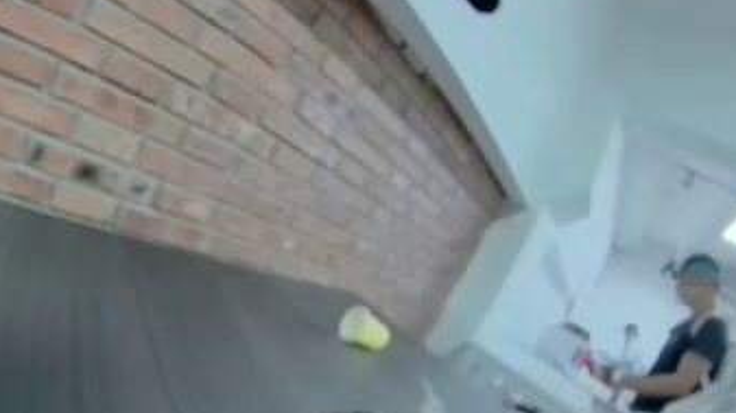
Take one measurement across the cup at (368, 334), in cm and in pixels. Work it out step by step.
Real size ≈ 10.4 cm
Endpoints: (344, 314), (384, 348)
Size in the image = √((384 − 344)² + (348 − 314)²) = 52 px
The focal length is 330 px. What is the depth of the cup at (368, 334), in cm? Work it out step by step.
Distance from the camera = focal length × real size / size in the image = 330 × 10.4 / 52 = 66.0 cm
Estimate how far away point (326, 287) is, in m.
0.93
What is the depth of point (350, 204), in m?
0.86
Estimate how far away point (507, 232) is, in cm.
146.7
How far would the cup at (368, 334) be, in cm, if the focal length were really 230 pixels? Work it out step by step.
Distance from the camera = focal length × real size / size in the image = 230 × 10.4 / 52 = 46.0 cm
